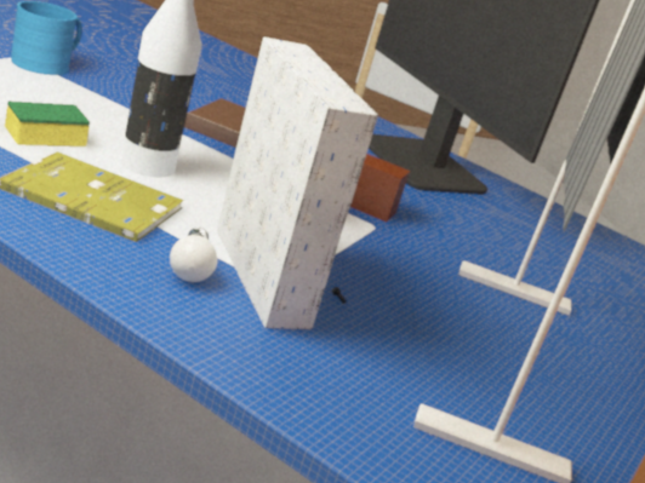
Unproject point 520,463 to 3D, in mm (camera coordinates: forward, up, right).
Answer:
(837, -216, 193)

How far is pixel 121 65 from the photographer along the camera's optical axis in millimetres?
1600

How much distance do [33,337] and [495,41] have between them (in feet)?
4.43

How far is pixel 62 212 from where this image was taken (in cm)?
105.2

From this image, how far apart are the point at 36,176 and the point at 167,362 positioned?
365 millimetres

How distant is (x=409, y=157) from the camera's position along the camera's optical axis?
155.0cm

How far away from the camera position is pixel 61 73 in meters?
1.47

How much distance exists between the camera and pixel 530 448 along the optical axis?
2.803 ft

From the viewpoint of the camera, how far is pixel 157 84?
115.0cm

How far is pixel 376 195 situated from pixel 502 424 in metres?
0.52

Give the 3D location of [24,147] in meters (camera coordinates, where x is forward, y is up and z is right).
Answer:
(1.188, 0.126, -0.396)

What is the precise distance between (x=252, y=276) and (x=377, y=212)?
352 millimetres

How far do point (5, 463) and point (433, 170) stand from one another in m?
1.02

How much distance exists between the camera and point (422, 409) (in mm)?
866

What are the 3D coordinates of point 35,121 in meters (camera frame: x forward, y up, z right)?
(1.180, 0.159, -0.379)

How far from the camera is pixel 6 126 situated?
1215mm

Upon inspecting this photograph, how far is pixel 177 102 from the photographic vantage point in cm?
117.0
